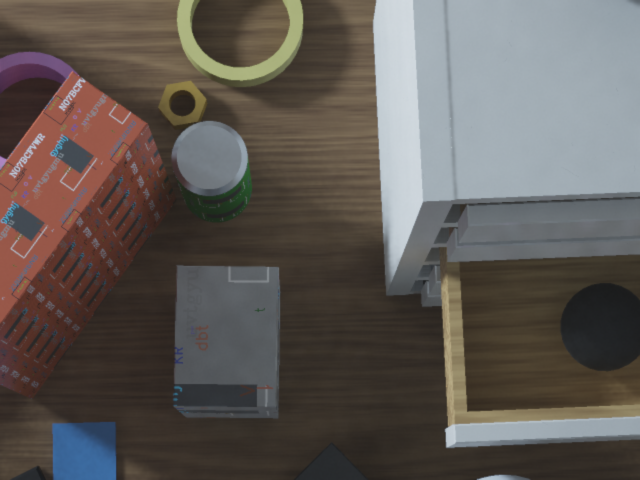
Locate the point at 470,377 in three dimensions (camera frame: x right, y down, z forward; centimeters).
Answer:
(9.9, 9.0, 130.5)

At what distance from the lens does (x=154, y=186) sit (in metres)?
1.388

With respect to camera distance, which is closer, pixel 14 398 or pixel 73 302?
pixel 73 302

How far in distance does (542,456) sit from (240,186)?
310 millimetres

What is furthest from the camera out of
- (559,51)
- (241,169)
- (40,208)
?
(241,169)

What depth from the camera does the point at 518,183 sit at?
1.062m

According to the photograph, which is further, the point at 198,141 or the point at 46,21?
the point at 46,21

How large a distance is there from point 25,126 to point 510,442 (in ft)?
1.594

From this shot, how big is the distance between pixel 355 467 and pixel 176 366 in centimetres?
16.5

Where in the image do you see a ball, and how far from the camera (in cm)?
(602, 327), 125.4 cm

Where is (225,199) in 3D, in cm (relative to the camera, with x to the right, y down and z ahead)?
(-6.7, -2.9, 141.2)

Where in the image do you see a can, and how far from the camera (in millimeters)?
[212, 171], 1383 millimeters

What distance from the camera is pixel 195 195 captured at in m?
1.394

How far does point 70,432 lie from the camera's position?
148.6 cm

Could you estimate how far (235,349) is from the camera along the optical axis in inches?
53.13

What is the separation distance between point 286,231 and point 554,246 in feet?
1.226

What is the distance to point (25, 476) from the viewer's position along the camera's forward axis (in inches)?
57.93

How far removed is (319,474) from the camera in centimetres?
142.5

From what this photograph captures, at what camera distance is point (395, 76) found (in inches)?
49.87
